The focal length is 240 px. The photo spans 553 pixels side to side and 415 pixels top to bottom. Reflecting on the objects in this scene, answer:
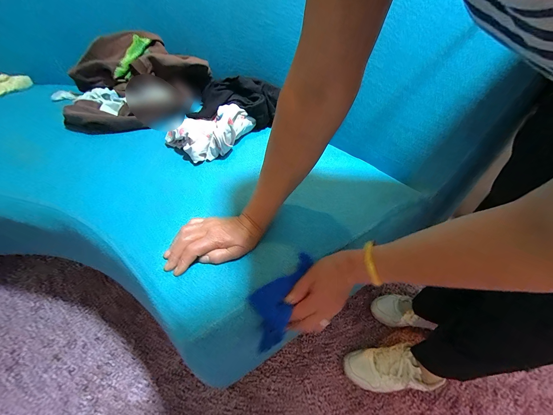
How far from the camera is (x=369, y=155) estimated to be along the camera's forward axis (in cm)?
60.2

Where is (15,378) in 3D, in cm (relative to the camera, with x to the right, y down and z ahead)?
(-59.7, 39.2, 54.4)

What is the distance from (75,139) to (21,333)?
52.6 centimetres

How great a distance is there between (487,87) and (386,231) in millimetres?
301

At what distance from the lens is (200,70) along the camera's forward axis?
2.204 ft

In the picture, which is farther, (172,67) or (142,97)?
(172,67)

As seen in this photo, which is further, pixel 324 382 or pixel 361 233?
pixel 324 382

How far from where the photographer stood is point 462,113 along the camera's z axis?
445 mm

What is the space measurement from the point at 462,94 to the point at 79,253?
884 millimetres

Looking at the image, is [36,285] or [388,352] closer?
[388,352]

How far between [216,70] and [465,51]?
23.37 inches

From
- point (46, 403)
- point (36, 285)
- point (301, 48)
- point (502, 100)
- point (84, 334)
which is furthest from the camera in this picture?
point (36, 285)

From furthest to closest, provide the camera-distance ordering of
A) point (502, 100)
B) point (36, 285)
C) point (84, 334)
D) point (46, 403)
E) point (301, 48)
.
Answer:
point (36, 285) → point (84, 334) → point (46, 403) → point (502, 100) → point (301, 48)

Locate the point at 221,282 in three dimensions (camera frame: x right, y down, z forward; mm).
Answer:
(-80, 108, 342)

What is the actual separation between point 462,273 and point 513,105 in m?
0.358

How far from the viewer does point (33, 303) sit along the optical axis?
0.656 m

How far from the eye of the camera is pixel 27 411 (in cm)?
51.0

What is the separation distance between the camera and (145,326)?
2.139 feet

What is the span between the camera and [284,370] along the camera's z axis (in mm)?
604

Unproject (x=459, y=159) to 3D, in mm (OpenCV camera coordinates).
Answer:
(370, -97, 479)

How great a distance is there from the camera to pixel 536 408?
56.7 cm

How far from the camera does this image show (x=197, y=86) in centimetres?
67.8

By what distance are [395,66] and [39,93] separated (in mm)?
893
